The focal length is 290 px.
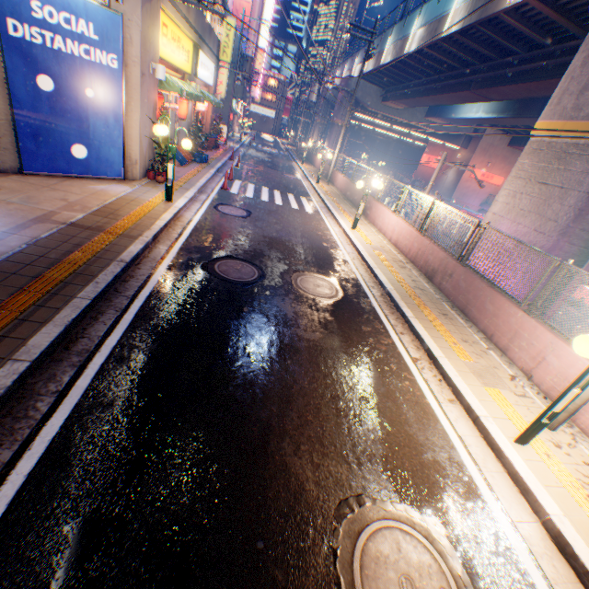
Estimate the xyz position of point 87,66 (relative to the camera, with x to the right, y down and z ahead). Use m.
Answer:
(-5.62, -6.19, 8.01)

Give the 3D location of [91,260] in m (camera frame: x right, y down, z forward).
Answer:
(-3.81, -0.63, 5.53)

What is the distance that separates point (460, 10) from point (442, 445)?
2055 centimetres

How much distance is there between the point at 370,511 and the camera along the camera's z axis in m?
3.21

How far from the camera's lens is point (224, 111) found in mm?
32906

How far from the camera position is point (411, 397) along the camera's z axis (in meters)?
4.96

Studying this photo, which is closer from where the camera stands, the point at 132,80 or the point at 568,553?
the point at 568,553

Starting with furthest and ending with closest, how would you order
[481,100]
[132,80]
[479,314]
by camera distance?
1. [481,100]
2. [132,80]
3. [479,314]

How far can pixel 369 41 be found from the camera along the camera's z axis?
1856cm

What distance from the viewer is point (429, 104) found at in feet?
83.7

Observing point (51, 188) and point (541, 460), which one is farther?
point (51, 188)

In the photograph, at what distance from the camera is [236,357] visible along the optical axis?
4.67m

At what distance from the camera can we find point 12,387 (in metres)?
3.17

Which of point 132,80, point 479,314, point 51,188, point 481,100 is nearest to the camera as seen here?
point 479,314

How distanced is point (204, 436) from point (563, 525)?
14.2 ft

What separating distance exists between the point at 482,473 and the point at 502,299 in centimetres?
432

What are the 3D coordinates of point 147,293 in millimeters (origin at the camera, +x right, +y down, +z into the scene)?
(-2736, -26, 5488)

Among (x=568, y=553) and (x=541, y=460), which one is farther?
(x=541, y=460)

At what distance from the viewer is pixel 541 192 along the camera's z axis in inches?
322

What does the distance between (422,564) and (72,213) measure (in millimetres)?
9032

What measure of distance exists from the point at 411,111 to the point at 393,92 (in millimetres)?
4798

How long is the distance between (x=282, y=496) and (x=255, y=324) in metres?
2.96

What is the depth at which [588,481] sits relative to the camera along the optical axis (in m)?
4.11
